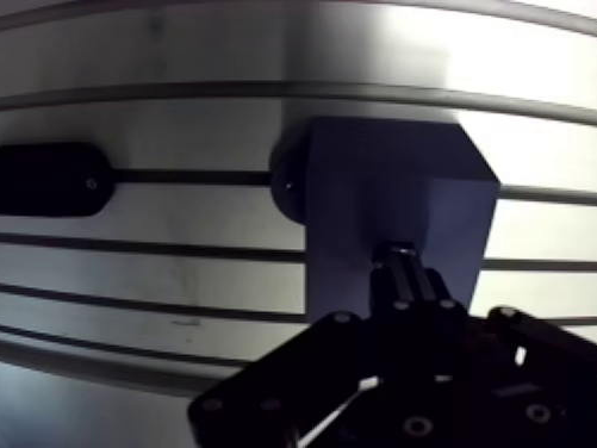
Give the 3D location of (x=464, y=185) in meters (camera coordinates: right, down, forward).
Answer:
(0.062, -0.015, 0.164)

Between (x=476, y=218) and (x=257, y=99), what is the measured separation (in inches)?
4.80

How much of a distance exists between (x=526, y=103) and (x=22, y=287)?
37.7 centimetres

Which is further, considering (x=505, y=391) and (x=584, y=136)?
(x=584, y=136)

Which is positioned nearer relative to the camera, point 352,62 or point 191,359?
point 352,62

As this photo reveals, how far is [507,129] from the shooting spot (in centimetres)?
21.9

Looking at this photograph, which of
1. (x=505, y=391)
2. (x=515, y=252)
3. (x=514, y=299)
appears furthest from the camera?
(x=514, y=299)

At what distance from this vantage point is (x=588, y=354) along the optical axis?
0.102 m

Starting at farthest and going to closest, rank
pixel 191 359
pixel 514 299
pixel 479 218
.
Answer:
pixel 191 359 → pixel 514 299 → pixel 479 218

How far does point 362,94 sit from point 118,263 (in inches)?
7.45

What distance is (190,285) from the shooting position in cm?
29.2

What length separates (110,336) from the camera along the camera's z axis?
12.88 inches

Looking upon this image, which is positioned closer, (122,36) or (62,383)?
(122,36)

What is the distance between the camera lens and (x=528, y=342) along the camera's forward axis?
0.374ft

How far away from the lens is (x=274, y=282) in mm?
285

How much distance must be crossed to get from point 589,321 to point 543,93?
185 mm

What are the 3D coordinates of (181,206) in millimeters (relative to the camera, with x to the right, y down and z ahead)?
(-68, -10, 261)

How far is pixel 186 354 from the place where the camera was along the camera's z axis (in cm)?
33.4

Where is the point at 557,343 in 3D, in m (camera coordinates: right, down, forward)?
(0.071, 0.033, 0.109)

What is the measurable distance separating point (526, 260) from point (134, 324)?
0.276 meters

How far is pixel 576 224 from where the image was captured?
24.3 cm

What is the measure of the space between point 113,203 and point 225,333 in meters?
0.118

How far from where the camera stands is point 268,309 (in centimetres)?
29.6
